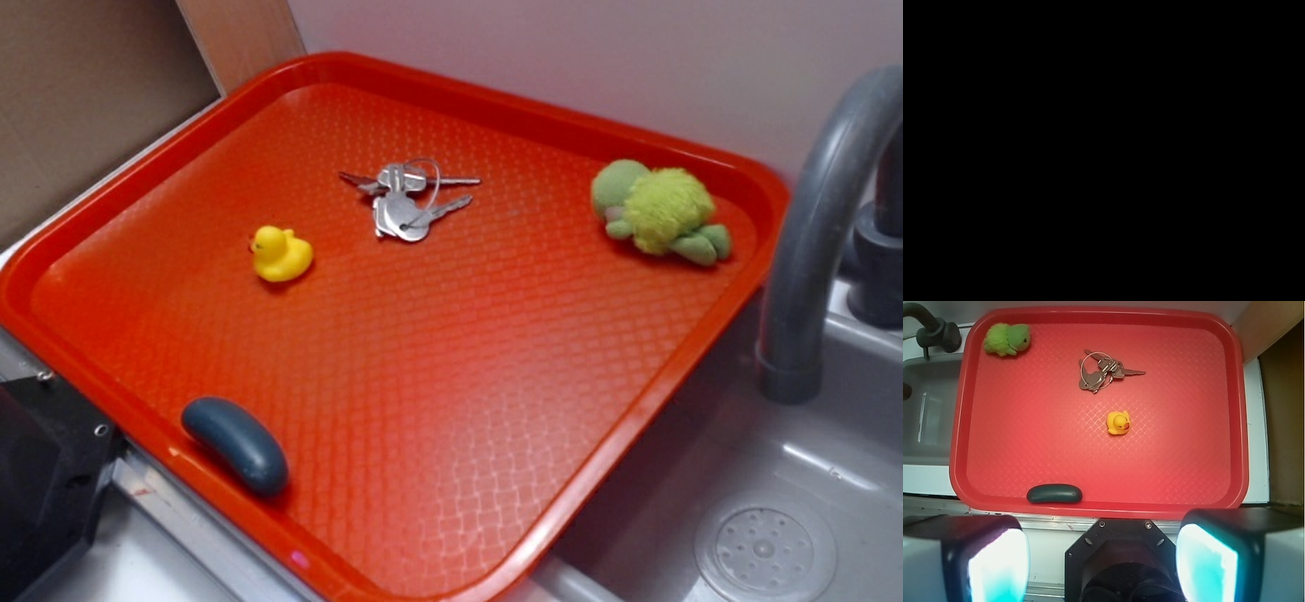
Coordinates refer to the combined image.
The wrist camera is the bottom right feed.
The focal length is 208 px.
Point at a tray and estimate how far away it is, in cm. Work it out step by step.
Position in the image: (1230, 426)
Opposite edges: (956, 408), (1245, 417)
Size in pixels = √((1245 − 956)² + (417 − 408)²) = 289 px
Real size ≈ 42.2 cm
Distance from the camera = focal length × real size / size in pixels = 208 × 42.2 / 289 = 30.4 cm
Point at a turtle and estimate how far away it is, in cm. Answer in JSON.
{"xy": [1006, 338], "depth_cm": 29.5}
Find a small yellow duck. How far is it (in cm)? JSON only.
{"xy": [1118, 422], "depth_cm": 28.0}
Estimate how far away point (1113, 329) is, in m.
0.310
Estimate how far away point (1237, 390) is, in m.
0.287
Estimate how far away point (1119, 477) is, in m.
0.291
